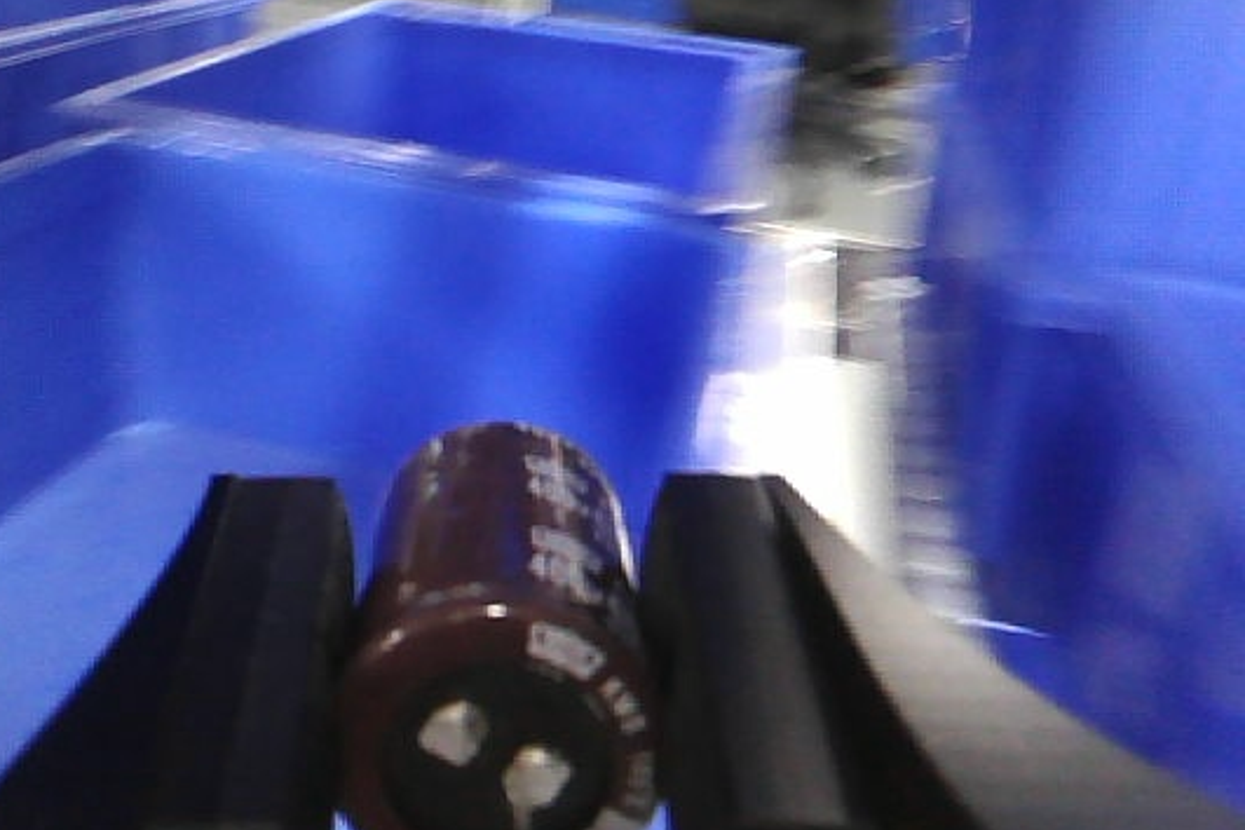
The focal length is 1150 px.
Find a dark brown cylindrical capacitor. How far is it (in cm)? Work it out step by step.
Pixel: (505, 599)
Endpoints: (355, 633), (641, 633)
Size in the image = 641 − 355 = 286 px
Actual size ≈ 2.6 cm
Depth = focal length × actual size / size in the image = 1150 × 2.6 / 286 = 10.5 cm
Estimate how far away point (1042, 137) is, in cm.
51.4
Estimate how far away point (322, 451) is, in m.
0.585
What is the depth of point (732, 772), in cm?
7.9
